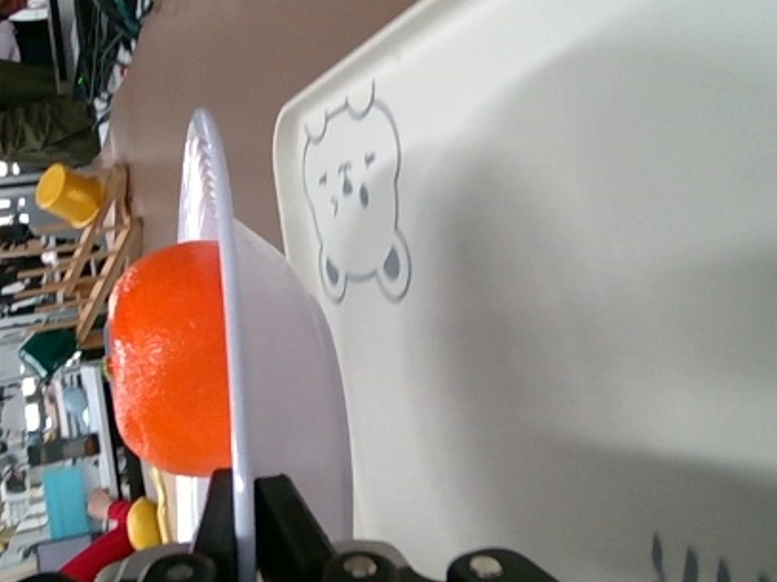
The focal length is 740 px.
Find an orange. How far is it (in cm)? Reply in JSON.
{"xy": [165, 304], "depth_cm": 21.6}
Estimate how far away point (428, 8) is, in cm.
26.8
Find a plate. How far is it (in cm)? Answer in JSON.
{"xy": [289, 399], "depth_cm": 17.3}
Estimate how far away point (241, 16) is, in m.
0.506
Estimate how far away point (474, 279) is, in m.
0.279
